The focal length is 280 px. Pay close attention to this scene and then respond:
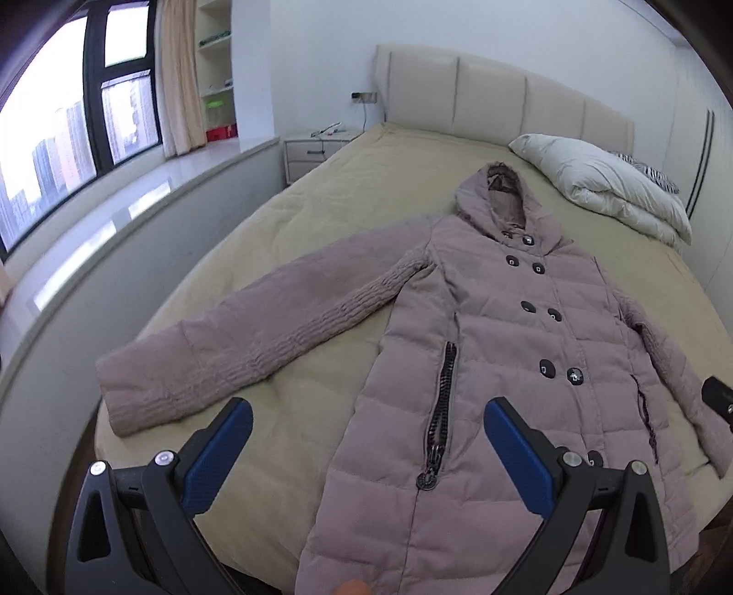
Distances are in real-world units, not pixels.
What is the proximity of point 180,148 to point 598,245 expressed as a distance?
258.7cm

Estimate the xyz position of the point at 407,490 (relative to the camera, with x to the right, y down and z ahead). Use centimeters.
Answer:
(3.3, 14.0, 19.5)

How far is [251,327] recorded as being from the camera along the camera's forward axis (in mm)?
322

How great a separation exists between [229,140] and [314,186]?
175.1 cm

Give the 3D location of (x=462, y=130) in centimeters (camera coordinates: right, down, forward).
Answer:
(61.8, -120.5, 145.4)

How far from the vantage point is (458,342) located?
0.311m

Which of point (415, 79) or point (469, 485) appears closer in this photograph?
point (469, 485)

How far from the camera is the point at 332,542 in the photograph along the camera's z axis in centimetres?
16.2

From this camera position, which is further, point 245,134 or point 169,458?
point 245,134

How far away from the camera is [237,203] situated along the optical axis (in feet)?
4.808

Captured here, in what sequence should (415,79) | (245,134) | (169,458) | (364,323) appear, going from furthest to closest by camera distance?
(245,134) > (415,79) > (364,323) > (169,458)

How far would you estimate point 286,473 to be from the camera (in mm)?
222

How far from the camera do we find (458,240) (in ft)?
1.542

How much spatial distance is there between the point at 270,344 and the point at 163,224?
112.8cm

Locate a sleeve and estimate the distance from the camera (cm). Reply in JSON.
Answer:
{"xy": [220, 348], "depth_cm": 29.9}

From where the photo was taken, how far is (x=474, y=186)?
597 millimetres

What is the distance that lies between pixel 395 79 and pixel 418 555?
2.124m

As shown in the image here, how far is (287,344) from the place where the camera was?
0.307 meters
